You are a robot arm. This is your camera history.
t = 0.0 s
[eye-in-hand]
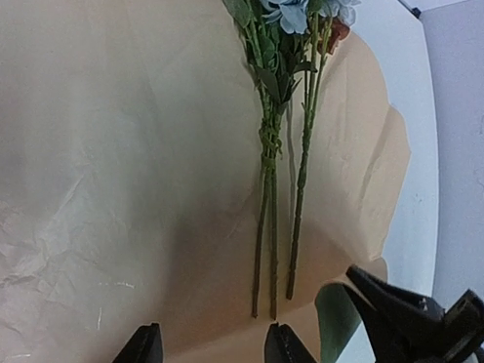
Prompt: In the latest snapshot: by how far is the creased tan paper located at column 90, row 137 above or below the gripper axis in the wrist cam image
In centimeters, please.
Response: up: 1.3

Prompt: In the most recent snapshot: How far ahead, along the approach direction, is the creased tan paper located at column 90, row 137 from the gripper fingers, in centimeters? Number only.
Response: 14.4

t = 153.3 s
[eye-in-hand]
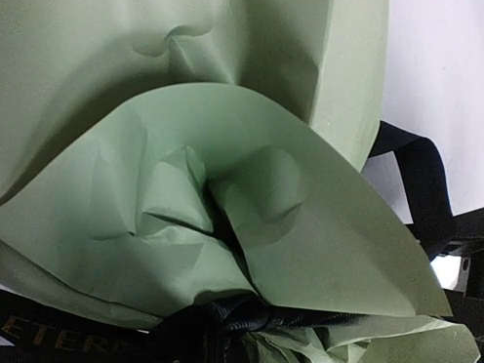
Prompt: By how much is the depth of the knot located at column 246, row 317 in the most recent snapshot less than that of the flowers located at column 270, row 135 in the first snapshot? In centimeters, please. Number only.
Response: 21.7

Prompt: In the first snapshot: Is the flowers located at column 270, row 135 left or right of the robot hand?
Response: right

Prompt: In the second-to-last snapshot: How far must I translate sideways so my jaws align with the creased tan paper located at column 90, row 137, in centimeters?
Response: left: 9.0

